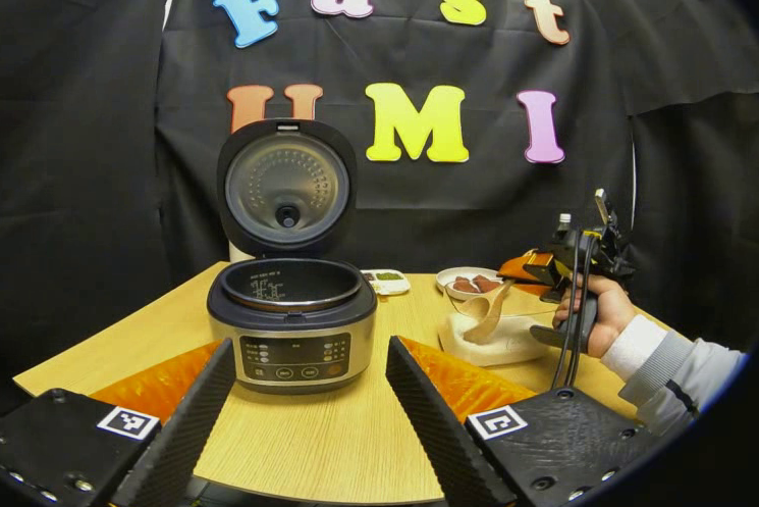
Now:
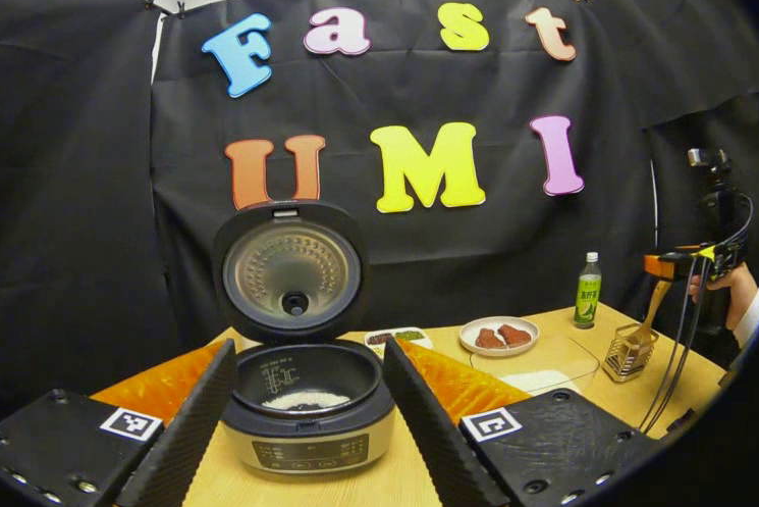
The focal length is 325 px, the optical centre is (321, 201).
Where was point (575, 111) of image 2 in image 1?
[562, 90]
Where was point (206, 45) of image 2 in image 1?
[218, 0]
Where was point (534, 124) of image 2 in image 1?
[521, 96]
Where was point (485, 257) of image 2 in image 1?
[464, 212]
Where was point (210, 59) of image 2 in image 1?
[220, 13]
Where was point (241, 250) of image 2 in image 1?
[243, 162]
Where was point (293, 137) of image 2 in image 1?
[293, 85]
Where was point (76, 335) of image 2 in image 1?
[69, 266]
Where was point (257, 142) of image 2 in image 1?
[258, 88]
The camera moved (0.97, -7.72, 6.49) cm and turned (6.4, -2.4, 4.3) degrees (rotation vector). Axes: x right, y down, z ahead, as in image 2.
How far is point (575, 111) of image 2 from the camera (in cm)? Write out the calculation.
Match in image 1: (562, 90)
Lens distortion: too large to triangulate
Depth by eye ≈ 79.8 cm
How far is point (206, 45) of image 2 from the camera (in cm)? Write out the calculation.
Match in image 1: (218, 0)
Lens distortion: too large to triangulate
Depth by eye ≈ 99.5 cm
